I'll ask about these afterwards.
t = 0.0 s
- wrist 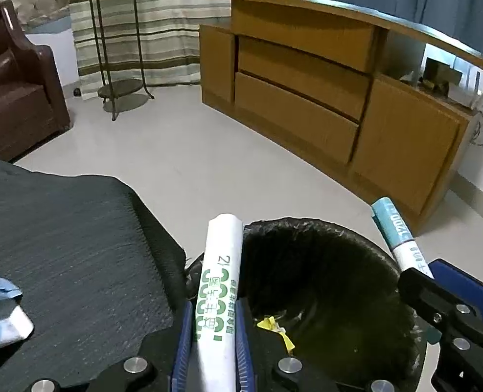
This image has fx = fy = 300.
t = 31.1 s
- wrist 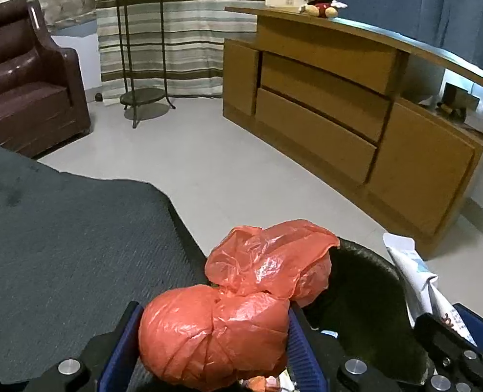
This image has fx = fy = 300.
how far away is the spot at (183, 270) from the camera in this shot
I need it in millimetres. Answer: about 172 millimeters
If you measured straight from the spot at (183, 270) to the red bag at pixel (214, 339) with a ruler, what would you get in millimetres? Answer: about 83 millimeters
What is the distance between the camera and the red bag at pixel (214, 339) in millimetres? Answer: about 93 millimeters
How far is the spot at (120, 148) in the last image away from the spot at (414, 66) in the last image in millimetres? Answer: about 1371 millimeters
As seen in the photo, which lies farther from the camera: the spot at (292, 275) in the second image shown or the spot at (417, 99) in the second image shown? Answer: the spot at (417, 99) in the second image shown
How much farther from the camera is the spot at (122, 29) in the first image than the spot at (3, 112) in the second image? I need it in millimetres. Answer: 426 millimeters
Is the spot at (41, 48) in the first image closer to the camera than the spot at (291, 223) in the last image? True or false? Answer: false
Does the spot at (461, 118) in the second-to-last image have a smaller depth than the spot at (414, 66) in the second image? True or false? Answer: true
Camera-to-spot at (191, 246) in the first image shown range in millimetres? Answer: about 941 millimeters
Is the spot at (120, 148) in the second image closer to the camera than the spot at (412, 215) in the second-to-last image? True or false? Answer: false
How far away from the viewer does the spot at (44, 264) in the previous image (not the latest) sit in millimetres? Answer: about 152 millimeters
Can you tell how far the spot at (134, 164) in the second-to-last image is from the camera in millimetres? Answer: about 1268 millimeters
